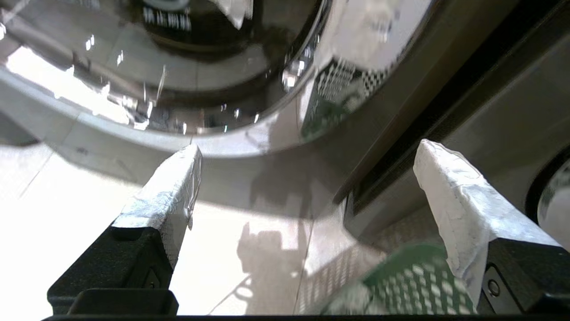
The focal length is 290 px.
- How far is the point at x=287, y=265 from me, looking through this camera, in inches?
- 26.7 in.
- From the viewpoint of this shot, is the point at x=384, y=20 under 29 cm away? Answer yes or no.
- Yes.
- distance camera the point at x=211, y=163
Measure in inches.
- 19.9 in.
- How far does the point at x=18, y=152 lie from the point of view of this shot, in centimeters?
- 71.4 cm.
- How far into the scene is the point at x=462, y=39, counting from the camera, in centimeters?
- 24.5 cm.
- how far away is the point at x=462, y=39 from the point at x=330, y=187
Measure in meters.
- 0.325 m.
